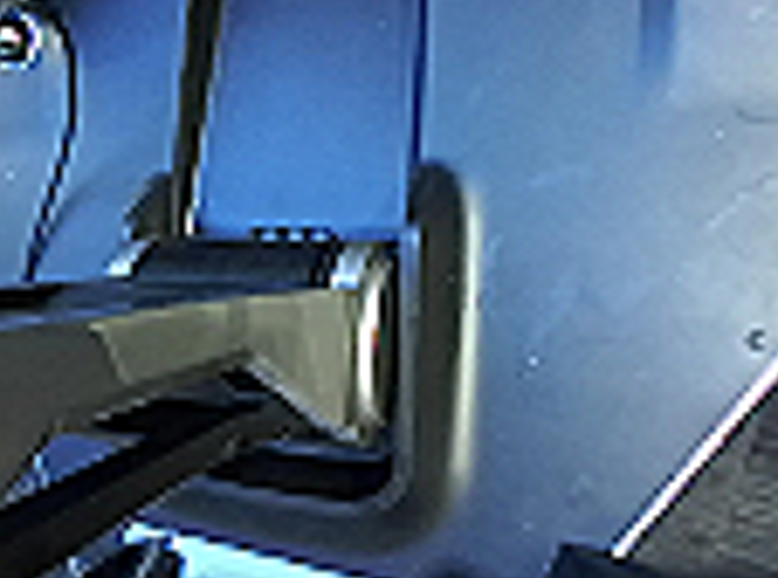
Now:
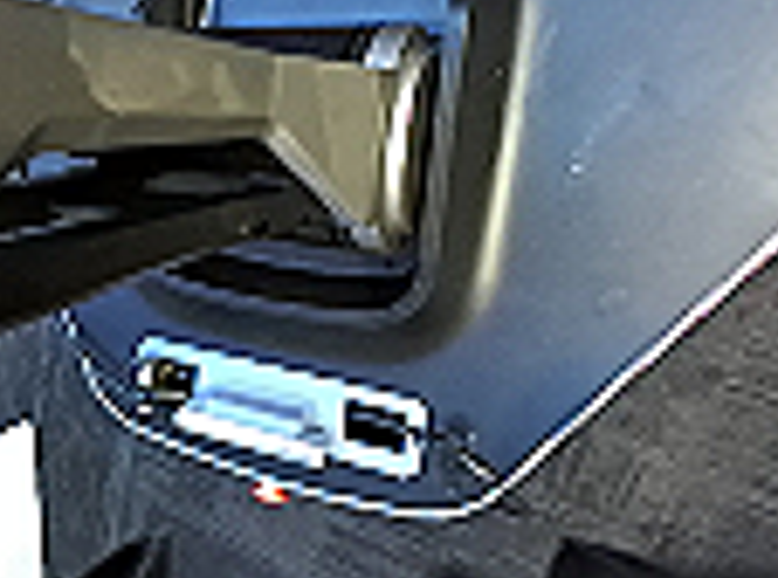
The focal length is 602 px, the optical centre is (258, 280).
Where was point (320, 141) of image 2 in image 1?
[295, 362]
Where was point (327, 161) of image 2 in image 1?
[302, 378]
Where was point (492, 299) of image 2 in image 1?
[468, 487]
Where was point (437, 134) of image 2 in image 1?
[402, 334]
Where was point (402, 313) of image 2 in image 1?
[382, 505]
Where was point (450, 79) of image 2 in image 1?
[409, 288]
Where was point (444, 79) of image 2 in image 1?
[403, 288]
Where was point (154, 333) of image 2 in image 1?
[140, 520]
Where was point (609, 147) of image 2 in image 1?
[558, 344]
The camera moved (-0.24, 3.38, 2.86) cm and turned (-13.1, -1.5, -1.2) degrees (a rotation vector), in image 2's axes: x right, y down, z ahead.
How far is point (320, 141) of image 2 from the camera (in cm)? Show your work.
In image 1: (295, 362)
Lens distortion: small
Corrected for the turn = (295, 362) rotated by (13.1, 1.5, 1.2) degrees = (310, 225)
Parallax in y = 225 - 141 = 84 px
Pixels from centre = 225 - 280 = -55 px
Depth = (focal length * move down - pixels from centre * move ahead) / parallax = (602 * 3.38 - (-55) * 2.86) / 84 = (2034.76 - (-157.3)) / 84 = 2192.06 / 84 = 26.1 cm
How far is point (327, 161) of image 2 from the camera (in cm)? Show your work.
In image 1: (302, 378)
Lens distortion: small
Corrected for the turn = (302, 378) rotated by (13.1, 1.5, 1.2) degrees = (317, 241)
Parallax in y = 241 - 161 = 80 px
Pixels from centre = 241 - 280 = -39 px
Depth = (focal length * move down - pixels from centre * move ahead) / parallax = (602 * 3.38 - (-39) * 2.86) / 80 = (2034.76 - (-111.54)) / 80 = 2146.3 / 80 = 26.8 cm
